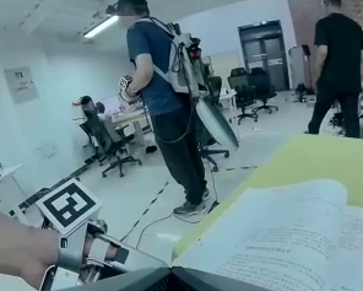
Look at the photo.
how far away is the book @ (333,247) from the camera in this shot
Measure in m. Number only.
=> 0.156
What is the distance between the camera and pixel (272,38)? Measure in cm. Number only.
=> 491.7
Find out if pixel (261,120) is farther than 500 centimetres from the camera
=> No.
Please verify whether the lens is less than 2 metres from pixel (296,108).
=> No.
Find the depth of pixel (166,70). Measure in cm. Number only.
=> 112.0
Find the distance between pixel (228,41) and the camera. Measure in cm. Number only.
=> 491.1
